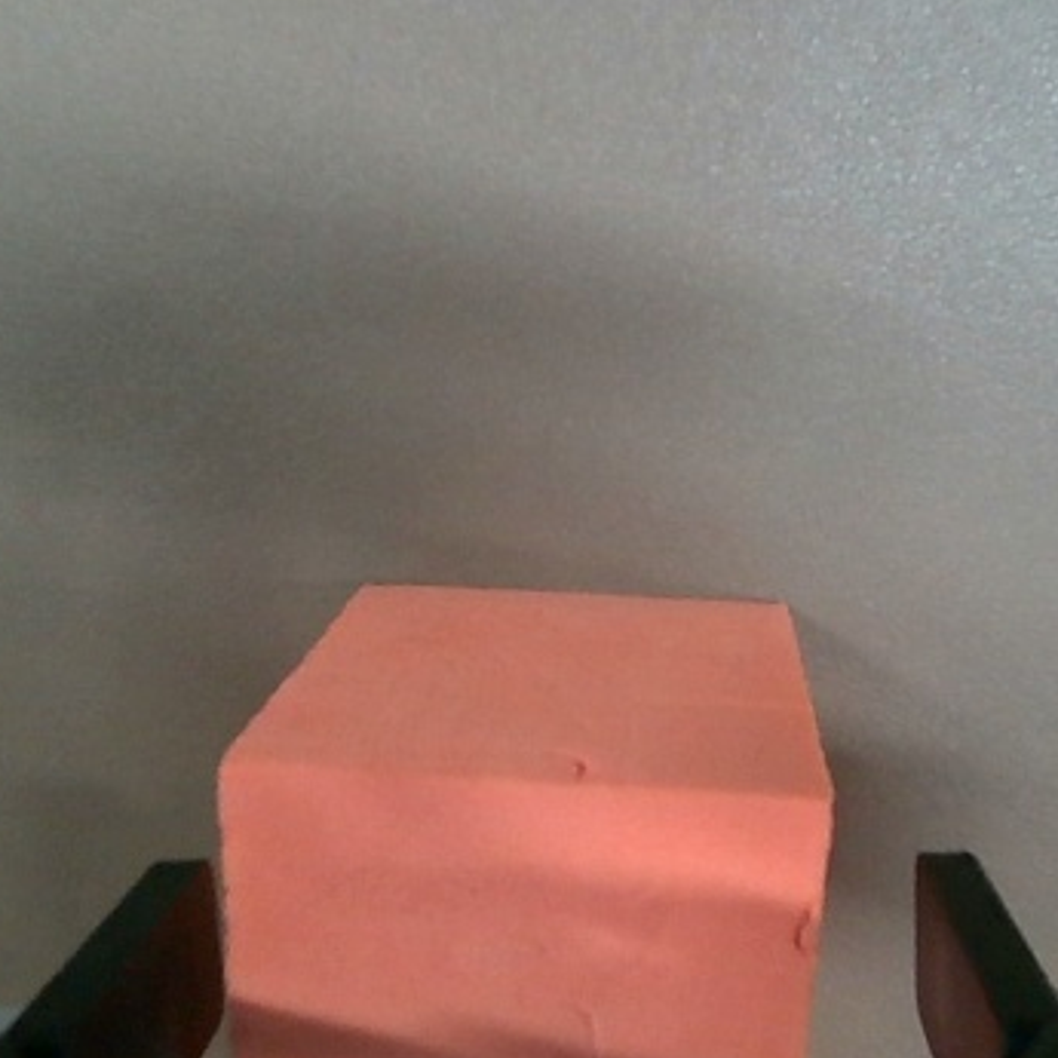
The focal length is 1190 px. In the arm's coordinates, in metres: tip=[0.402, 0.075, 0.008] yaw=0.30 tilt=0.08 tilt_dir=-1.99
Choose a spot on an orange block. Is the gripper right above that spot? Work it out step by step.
Orange block: pixel (535, 884)
Where the gripper would land: (570, 872)
Gap right in the image ≈ 0.001 m
Gap up in the image ≈ 0.025 m
Image right, in the arm's axes = (cos(yaw), sin(yaw)) = (cos(0.30), sin(0.30)) = (0.955, 0.296)
Image up, in the arm's axes = (-sin(yaw), cos(yaw)) = (-0.296, 0.955)
Move = gap right × image right + gap up × image up = 0.001 × (0.955, 0.296) + 0.025 × (-0.296, 0.955) = (-0.006, 0.024) m
New position = tip + move = (0.402, 0.075) + (-0.006, 0.024) = (0.396, 0.099) m
Length of the move = √((-0.006)² + 0.024²) = 0.025 m
Lined up (within 0.02 m)? 0.025 ≥ 0.02, so no
